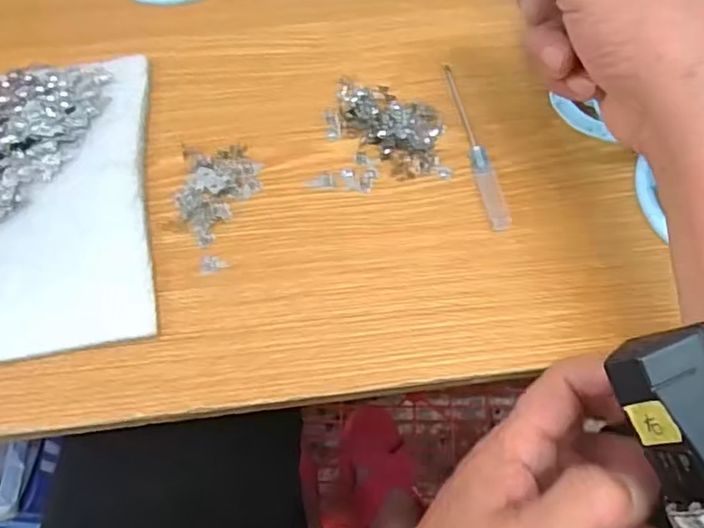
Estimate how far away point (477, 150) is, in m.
0.365
